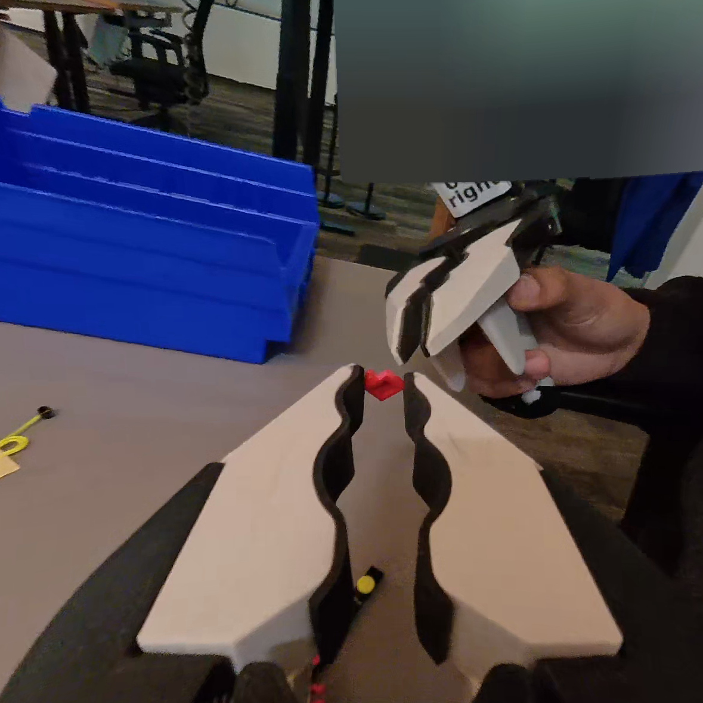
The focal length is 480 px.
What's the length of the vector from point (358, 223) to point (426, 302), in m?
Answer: 3.013 metres.
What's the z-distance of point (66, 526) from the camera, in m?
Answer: 0.234 metres.
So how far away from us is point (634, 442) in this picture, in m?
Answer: 1.598 metres.
